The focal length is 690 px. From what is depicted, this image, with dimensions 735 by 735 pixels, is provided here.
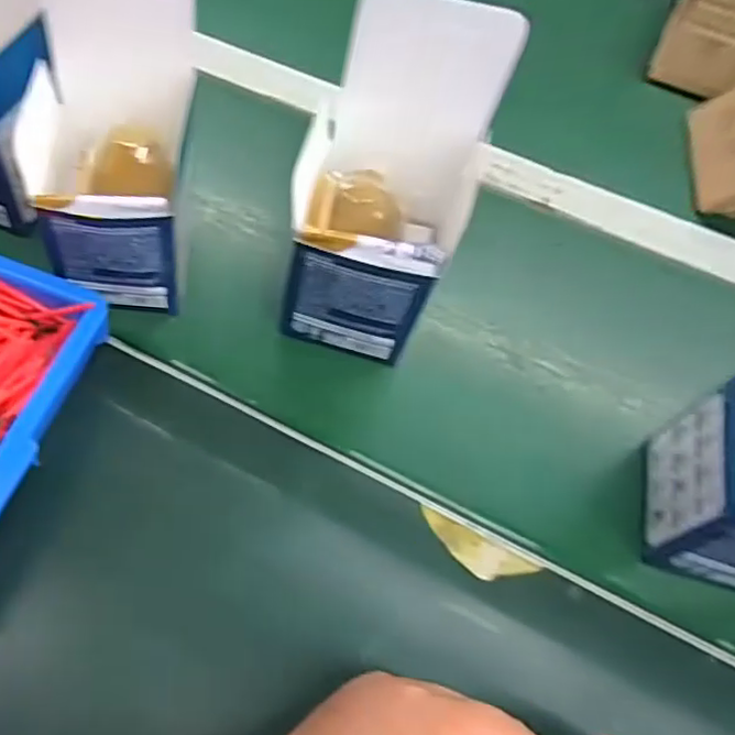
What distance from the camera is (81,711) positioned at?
34.8 centimetres

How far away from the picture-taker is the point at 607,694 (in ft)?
1.303

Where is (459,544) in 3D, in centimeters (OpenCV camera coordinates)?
(4.7, 10.2, 40.7)

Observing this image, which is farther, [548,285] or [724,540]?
[548,285]

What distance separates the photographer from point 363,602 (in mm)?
380

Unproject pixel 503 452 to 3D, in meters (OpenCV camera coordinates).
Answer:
(0.094, 0.066, 0.549)

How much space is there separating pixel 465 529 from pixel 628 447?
0.141 meters

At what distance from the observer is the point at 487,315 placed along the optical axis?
1.838 feet

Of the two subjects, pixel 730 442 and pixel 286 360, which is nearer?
pixel 730 442

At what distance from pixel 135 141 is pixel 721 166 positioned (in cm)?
42.9

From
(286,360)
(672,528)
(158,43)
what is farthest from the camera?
(286,360)

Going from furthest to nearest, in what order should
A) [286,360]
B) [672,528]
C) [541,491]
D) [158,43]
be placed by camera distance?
[541,491]
[286,360]
[672,528]
[158,43]

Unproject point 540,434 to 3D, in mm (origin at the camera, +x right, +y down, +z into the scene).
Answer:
(116, 50, 535)

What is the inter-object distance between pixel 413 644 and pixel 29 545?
21.9cm

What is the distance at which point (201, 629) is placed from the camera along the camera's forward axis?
1.249 feet

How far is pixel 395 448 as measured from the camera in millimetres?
580

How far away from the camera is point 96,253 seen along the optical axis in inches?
15.25

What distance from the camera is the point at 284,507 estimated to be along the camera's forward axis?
39.8 centimetres

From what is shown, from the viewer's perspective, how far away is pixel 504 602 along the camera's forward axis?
0.397 meters

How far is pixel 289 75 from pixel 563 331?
0.263m

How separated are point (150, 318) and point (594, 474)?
12.47 inches

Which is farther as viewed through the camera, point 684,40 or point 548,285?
point 684,40

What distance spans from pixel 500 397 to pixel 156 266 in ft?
0.922
